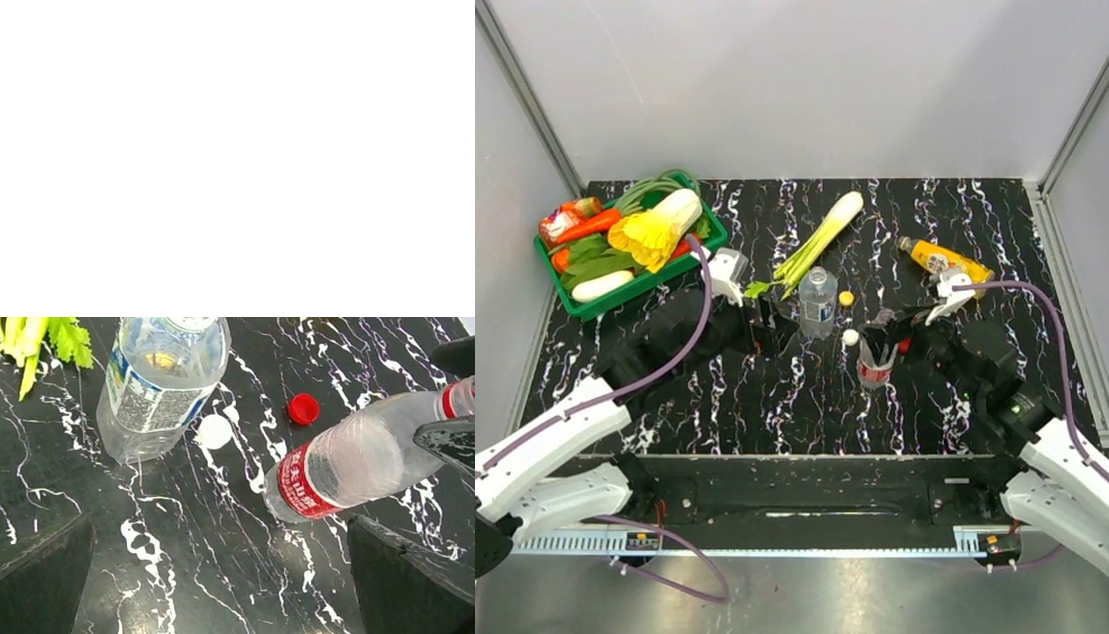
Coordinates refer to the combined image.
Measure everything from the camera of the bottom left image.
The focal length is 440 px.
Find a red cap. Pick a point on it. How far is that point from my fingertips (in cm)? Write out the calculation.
Where the fingertips would meet: at (217, 524), depth ≈ 14.9 cm
Red cap: at (302, 408), depth ≈ 47.4 cm
Forward = object depth − fingertip depth = 47.4 − 14.9 = 32.5 cm
Right of the fingertips ≈ 8.8 cm
Down from the fingertips ≈ -8.3 cm
Total distance = √(forward² + right² + down²) = √(32.5² + 8.8² + (-8.3)²) = 34.7 cm
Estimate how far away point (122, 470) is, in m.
0.386
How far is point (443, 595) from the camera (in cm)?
8.4
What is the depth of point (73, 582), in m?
0.131
